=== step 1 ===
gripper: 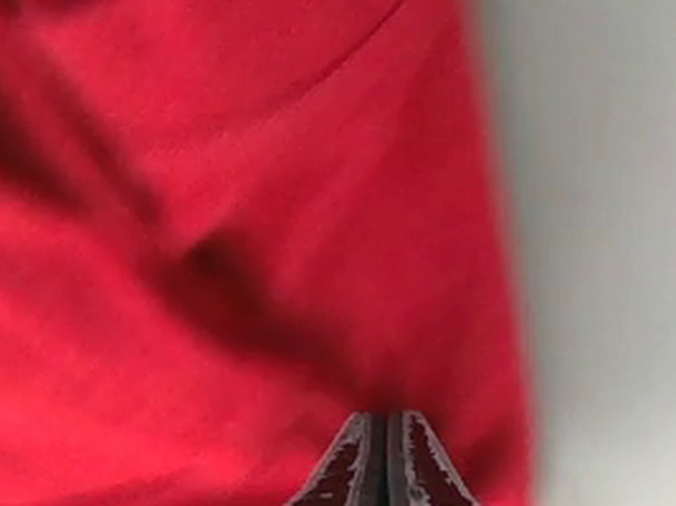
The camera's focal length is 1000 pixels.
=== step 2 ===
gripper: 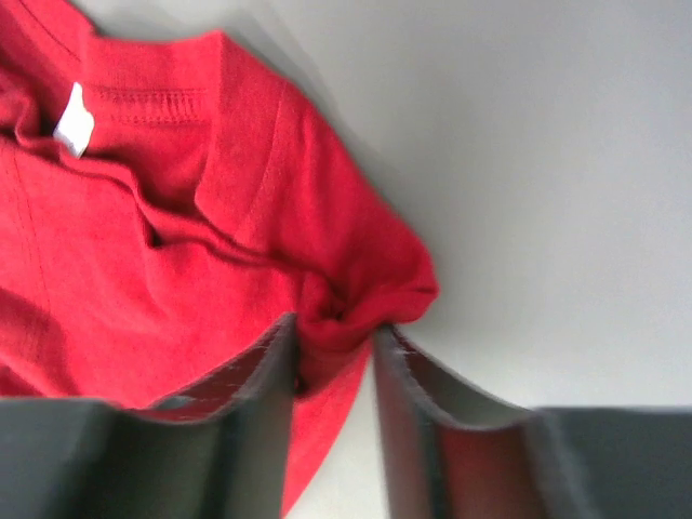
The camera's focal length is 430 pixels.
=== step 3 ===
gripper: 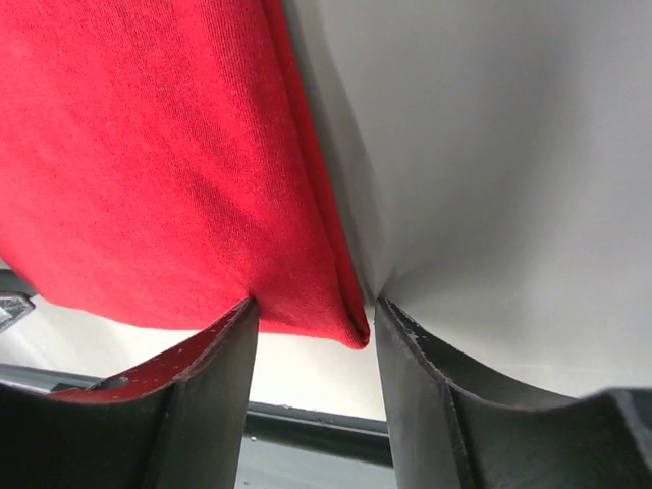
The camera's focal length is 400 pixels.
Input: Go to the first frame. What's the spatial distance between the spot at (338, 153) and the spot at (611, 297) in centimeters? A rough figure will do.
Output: 4
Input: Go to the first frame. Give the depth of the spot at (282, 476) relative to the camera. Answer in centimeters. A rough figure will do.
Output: 16
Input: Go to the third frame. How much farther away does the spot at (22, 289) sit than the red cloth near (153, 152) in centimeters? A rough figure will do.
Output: 14
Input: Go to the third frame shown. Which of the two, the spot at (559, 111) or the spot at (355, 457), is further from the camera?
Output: spot at (355, 457)
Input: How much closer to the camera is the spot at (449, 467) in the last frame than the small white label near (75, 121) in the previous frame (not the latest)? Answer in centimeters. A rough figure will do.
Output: 9
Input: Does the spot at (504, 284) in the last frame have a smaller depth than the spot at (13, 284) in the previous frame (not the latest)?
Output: yes
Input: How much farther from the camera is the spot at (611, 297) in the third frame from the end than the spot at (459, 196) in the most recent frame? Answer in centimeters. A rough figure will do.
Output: 2
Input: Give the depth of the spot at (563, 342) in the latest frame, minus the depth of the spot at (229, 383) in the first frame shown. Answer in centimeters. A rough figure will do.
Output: -2
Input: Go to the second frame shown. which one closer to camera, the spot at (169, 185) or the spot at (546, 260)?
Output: spot at (546, 260)
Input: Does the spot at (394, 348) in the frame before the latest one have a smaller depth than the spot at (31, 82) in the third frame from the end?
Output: yes
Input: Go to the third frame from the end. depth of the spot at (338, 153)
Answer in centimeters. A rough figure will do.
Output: 13
